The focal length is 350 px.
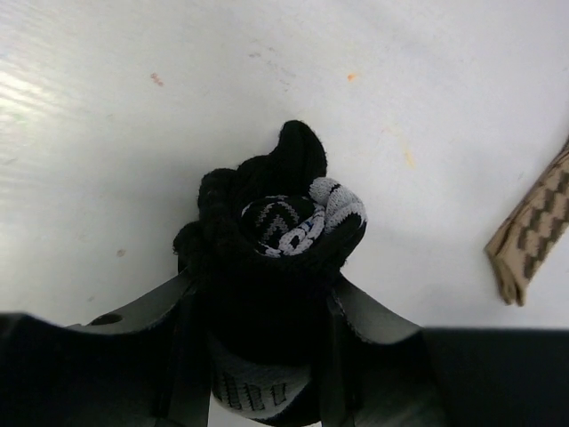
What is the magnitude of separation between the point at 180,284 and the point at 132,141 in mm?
75

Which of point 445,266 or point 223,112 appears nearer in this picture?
point 223,112

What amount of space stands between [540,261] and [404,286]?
7.38 inches

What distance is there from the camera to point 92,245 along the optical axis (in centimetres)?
14.4

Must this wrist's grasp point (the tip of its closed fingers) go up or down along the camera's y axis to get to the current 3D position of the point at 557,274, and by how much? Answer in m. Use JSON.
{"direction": "down", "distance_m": 0.048}

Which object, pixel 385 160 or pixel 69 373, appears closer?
pixel 69 373

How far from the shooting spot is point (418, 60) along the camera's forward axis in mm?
223

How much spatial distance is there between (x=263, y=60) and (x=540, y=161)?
0.30m

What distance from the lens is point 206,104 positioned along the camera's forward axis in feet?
0.52

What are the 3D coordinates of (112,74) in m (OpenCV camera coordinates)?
(-0.068, -0.057, 0.138)

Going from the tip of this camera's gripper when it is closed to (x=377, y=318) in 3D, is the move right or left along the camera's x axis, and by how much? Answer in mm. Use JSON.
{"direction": "right", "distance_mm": 27}

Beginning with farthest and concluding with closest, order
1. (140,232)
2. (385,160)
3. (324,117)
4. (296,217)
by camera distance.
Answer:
(385,160), (324,117), (140,232), (296,217)

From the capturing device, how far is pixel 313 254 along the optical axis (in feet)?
0.36

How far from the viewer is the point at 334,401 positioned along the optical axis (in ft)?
0.25

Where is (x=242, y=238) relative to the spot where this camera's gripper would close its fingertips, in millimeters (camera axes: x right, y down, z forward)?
(-7, -10, -39)

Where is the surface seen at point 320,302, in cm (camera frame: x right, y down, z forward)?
(1.1, 2.5, 9.9)

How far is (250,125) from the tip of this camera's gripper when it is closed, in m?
0.07

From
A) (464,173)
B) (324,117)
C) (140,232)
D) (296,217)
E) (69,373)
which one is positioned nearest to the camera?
(69,373)

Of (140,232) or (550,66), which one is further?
(550,66)

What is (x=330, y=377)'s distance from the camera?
82mm

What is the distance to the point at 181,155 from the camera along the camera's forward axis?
0.515 feet

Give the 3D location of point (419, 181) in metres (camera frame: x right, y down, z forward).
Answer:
(0.095, -0.024, 0.242)

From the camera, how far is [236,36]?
161 millimetres

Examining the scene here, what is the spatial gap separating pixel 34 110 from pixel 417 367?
150 millimetres

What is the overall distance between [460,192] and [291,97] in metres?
0.17

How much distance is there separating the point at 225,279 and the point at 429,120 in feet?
0.64

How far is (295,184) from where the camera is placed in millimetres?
145
